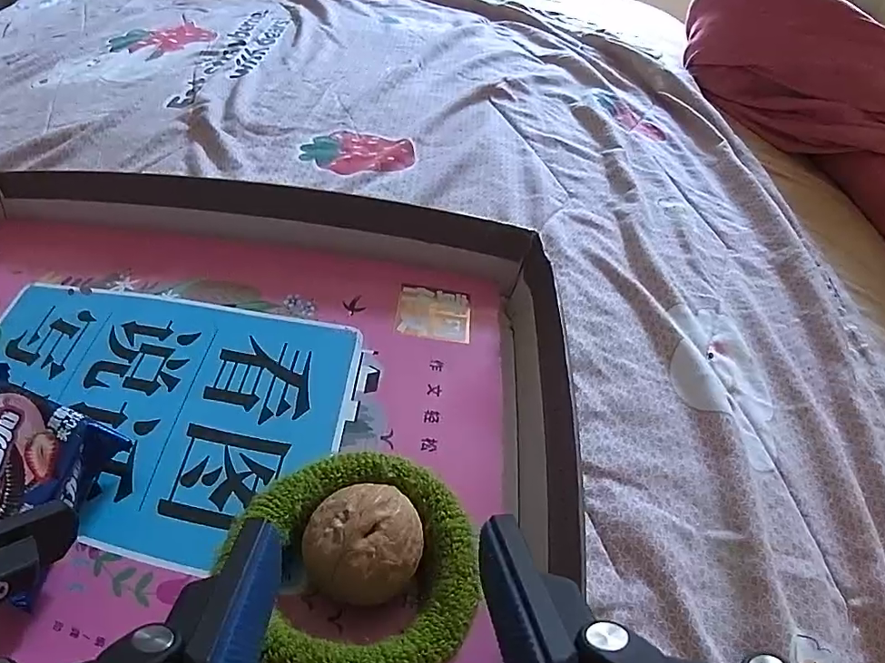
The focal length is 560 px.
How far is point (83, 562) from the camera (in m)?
0.15
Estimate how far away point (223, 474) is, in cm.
17.9
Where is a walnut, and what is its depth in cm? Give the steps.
Location: (367, 532)
Endpoints: (301, 545), (423, 545)
Apparent span = 423 - 301 = 122 px
True span ≈ 3.3 cm
Depth = focal length * true span / apparent span = 560 * 3.3 / 122 = 15.1 cm
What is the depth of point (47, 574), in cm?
14.5
